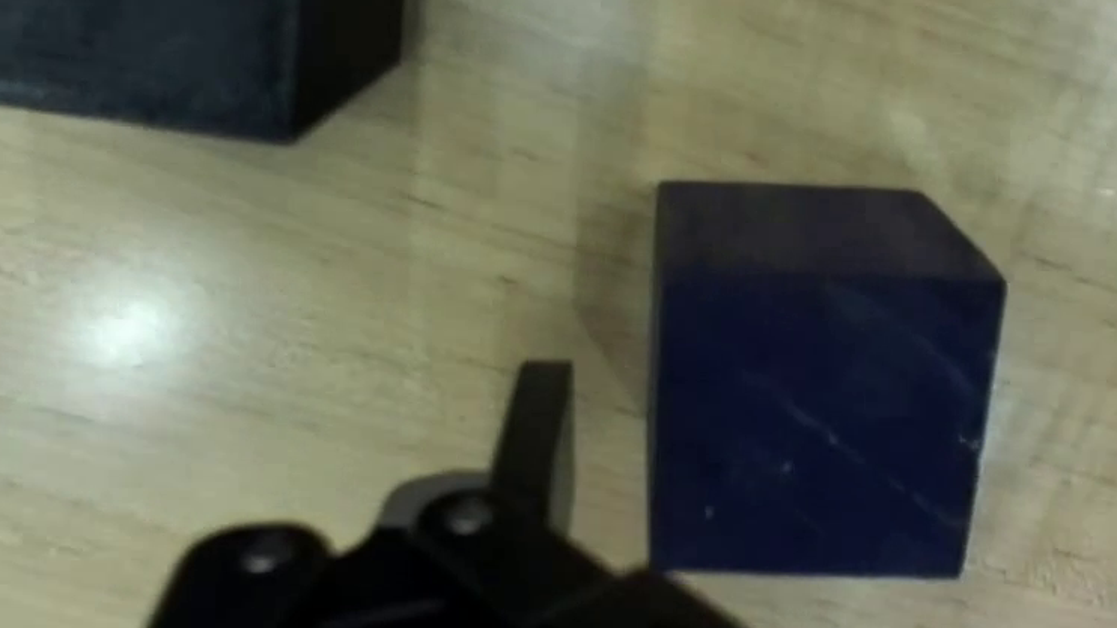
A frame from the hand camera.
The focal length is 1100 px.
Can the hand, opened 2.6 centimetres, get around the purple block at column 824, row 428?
No.

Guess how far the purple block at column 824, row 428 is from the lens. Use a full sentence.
In this image, the depth of the purple block at column 824, row 428 is roughly 16.2 centimetres.

